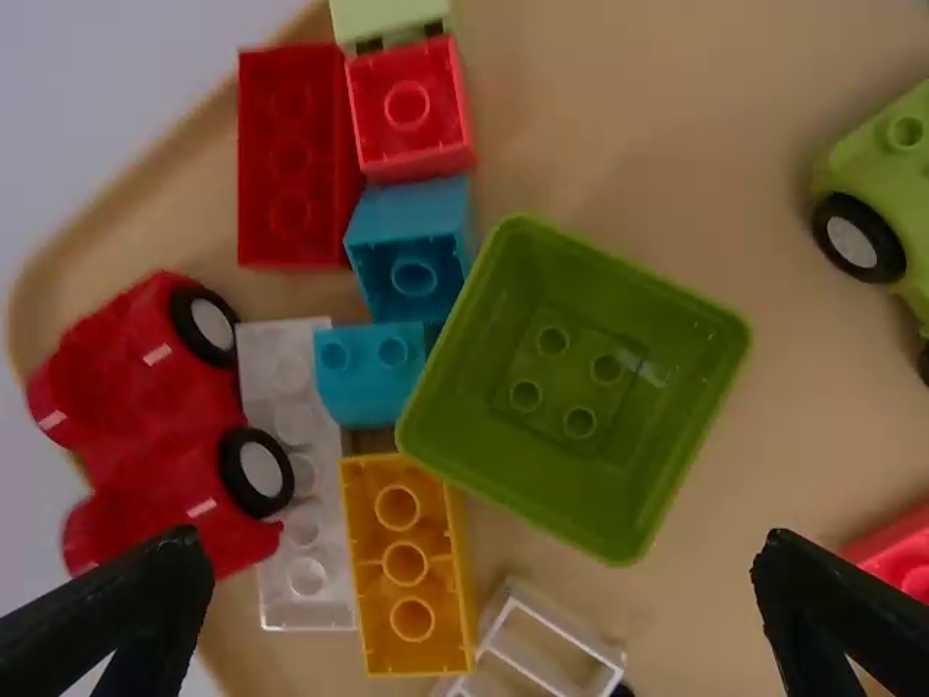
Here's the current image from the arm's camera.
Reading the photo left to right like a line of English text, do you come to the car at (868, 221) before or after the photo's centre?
After.
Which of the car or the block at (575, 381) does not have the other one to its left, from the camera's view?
The block.
